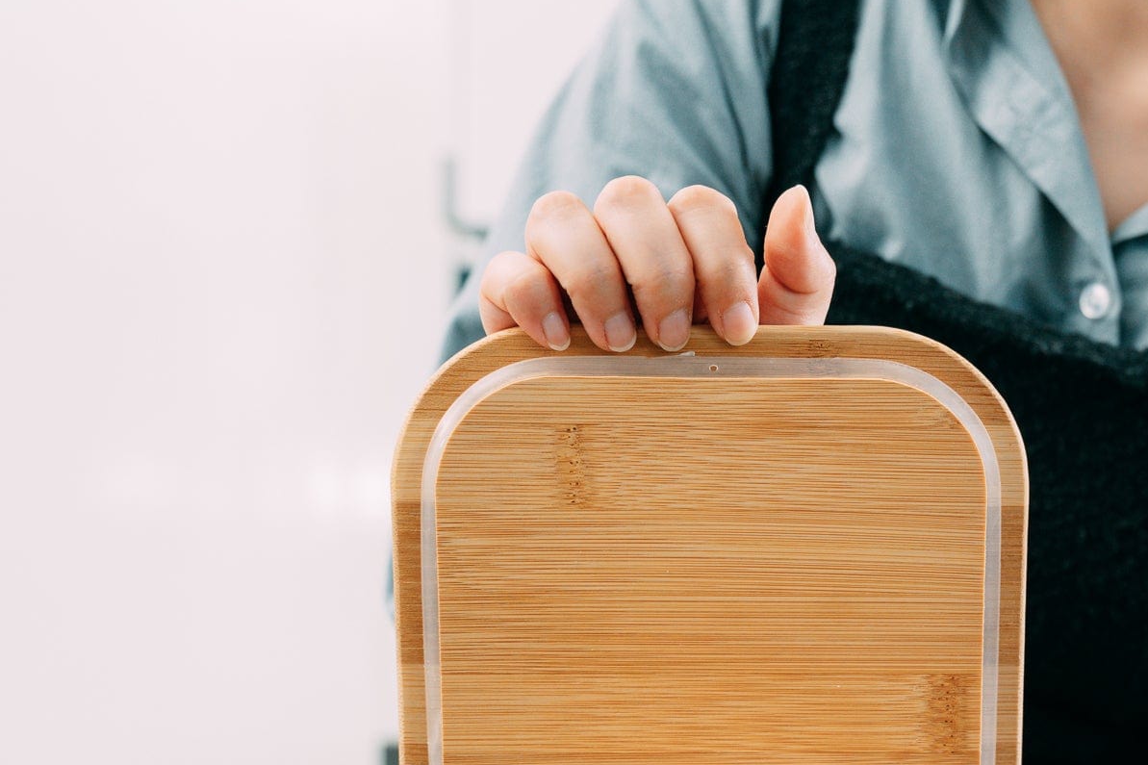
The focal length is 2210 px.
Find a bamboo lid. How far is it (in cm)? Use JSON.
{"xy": [709, 622], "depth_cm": 61.9}
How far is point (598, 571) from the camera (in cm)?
61.6
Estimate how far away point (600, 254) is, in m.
0.604
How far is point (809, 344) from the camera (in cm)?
61.5
